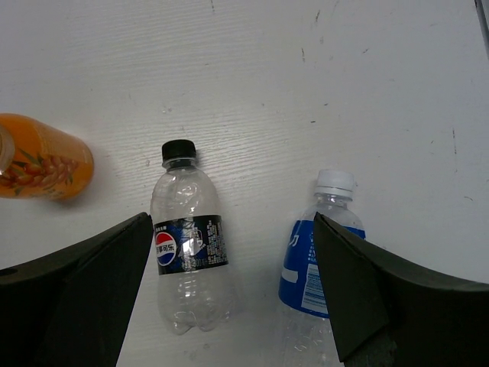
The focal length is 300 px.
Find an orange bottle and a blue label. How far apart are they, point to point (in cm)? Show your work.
Orange bottle: at (46, 164), depth ≈ 21.7 cm
Blue label: at (301, 288), depth ≈ 22.7 cm
Gap across the image ≈ 21.1 cm
Depth gap = 22.7 - 21.7 = 1.0 cm
Distance = √(gap across the image² + depth gap²) = √(21.1² + 1.0²) = 21.1 cm
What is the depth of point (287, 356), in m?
0.278
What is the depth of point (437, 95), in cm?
29.9
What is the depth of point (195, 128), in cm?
29.1
